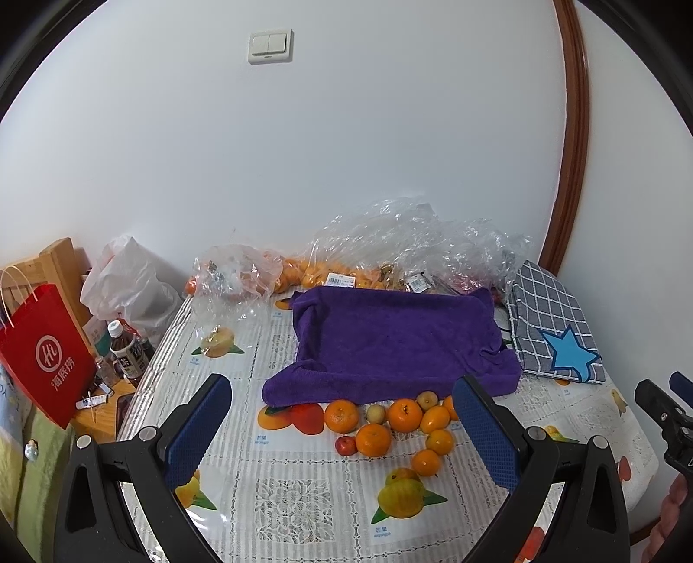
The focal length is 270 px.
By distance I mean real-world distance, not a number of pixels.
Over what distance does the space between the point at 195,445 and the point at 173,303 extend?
60.9 cm

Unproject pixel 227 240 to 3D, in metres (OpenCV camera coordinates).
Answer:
(-0.271, -0.141, 0.576)

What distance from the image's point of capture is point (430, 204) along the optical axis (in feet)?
1.868

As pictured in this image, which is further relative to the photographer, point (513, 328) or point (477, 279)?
point (477, 279)

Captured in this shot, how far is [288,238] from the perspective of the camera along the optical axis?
1.931ft

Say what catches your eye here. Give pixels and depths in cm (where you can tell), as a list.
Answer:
- red paper bag [43, 351]
- purple towel-lined tray [390, 342]: 42.3 cm
- fruit-print tablecloth [286, 503]: 21.1 cm

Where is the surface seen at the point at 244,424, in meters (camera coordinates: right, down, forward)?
(-0.121, 0.154, 0.288)

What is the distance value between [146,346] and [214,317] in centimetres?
22.9

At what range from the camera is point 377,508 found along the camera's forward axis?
21.1cm

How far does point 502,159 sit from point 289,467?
0.751 metres

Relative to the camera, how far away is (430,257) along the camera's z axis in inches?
21.29

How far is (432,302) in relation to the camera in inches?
19.37

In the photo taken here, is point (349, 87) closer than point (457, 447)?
No

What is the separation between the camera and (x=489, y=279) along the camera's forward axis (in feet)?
1.632

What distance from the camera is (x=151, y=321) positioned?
496mm

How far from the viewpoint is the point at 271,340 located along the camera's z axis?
1.371ft

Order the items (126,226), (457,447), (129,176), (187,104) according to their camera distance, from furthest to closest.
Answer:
(126,226) > (129,176) > (187,104) > (457,447)

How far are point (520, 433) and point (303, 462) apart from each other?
259 mm
